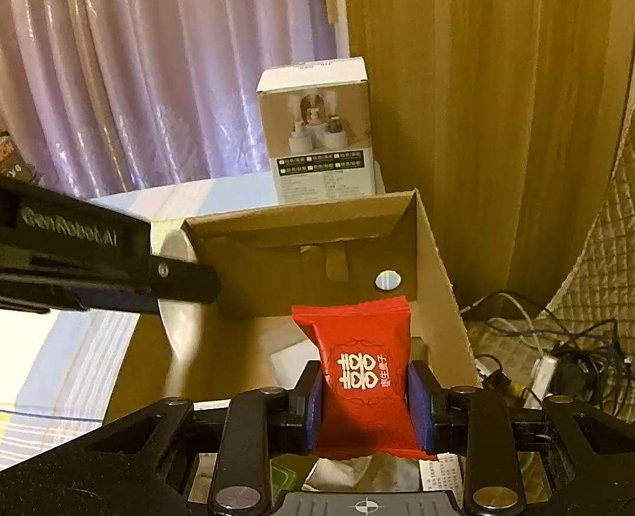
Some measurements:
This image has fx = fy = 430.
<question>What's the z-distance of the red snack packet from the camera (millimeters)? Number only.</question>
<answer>129</answer>
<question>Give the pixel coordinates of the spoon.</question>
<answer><178, 329></answer>
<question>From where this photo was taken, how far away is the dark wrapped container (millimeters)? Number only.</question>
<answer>Not found.</answer>
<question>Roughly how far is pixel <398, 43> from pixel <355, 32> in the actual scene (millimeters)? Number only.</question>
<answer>63</answer>
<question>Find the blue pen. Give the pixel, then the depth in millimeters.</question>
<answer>Blue pen not visible.</answer>
